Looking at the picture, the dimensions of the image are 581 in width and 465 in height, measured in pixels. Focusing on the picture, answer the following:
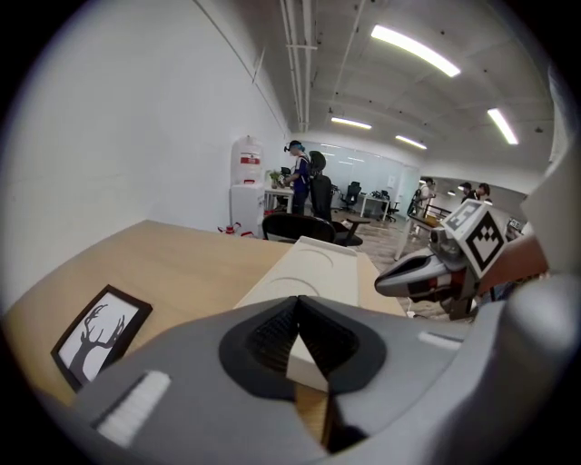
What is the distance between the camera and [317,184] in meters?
1.139

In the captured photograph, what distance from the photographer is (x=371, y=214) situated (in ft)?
14.515

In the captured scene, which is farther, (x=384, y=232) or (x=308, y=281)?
(x=384, y=232)

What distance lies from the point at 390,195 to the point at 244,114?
526.8cm

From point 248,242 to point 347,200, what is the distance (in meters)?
4.589

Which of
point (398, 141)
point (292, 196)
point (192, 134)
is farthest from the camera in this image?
point (398, 141)

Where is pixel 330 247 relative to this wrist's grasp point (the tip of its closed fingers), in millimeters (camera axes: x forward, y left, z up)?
(187, -77, 17)

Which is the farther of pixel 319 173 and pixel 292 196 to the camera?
pixel 292 196

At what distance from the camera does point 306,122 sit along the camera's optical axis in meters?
3.311

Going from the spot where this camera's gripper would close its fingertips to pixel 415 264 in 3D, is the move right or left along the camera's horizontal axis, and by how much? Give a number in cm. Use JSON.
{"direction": "right", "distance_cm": 19.2}

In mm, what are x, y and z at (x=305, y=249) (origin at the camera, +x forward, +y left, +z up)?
(289, -27, -39)

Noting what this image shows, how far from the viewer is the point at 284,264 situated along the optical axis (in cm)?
22.9

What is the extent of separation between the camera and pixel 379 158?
4.020 m

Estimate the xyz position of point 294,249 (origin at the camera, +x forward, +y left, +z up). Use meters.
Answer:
(0.282, -0.003, -0.038)

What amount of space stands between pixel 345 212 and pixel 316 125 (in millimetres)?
3126

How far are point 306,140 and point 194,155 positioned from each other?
4423 mm

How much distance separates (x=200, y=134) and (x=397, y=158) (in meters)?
5.758

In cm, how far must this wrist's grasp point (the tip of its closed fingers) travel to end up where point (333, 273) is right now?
13.1

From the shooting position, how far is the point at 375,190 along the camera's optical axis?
4412 millimetres

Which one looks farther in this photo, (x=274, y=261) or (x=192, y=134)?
(x=192, y=134)

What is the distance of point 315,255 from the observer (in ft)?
0.889

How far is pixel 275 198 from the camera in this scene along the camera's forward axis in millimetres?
3315

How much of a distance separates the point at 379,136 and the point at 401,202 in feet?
8.338

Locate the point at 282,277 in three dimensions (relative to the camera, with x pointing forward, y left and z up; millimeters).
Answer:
(200, 15, -70)

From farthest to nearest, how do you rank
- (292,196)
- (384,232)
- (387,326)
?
1. (384,232)
2. (292,196)
3. (387,326)

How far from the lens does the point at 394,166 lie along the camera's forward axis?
4.010m

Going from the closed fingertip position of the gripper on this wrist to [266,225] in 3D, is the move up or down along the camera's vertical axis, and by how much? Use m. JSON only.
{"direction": "up", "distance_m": 0.086}
